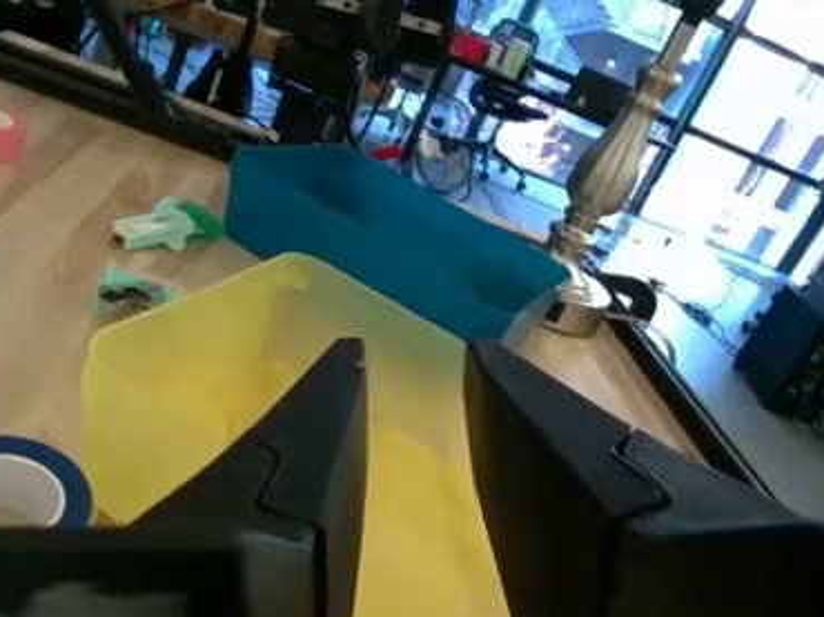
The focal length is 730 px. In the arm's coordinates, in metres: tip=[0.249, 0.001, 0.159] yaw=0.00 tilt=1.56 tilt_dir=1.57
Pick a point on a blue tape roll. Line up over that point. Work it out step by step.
Blue tape roll: pixel (21, 451)
Where the gripper would land: below the image
Gap right in the image ≈ -0.094 m
Gap up in the image ≈ 0.130 m
Image right, in the arm's axes = (cos(yaw), sin(yaw)) = (cos(0.00), sin(0.00)) = (1.000, 0.000)
Image up, in the arm's axes = (-sin(yaw), cos(yaw)) = (0.000, 1.000)
Move = gap right × image right + gap up × image up = -0.094 × (1.000, 0.000) + 0.130 × (0.000, 1.000) = (-0.094, 0.130) m
Goal = tip + move = (0.249, 0.001) + (-0.094, 0.130) = (0.155, 0.131) m
Distance to move = √((-0.094)² + 0.130²) = 0.160 m
Lined up already (within 0.02 m)? 0.160 ≥ 0.02, so no
